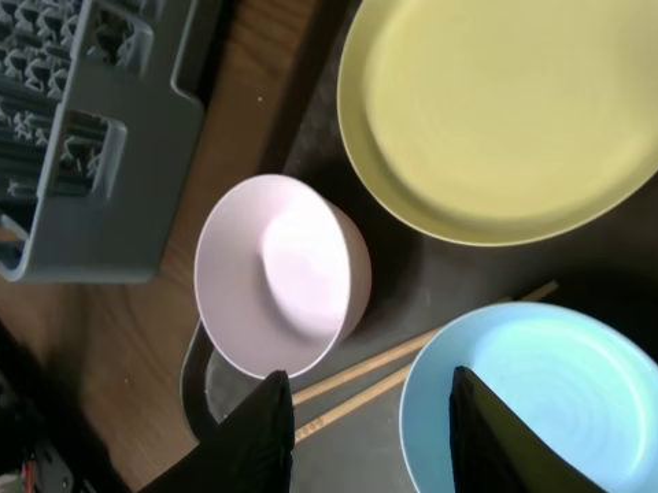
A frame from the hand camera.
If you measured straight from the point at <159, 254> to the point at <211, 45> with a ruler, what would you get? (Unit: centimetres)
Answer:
17.8 centimeters
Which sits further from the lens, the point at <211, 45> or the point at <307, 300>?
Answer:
The point at <211, 45>
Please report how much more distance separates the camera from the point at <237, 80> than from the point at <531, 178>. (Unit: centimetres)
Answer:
12.8 centimeters
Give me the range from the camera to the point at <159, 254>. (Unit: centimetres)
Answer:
39.2 centimeters
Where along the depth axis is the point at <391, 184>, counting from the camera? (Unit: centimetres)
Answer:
26.3 centimeters
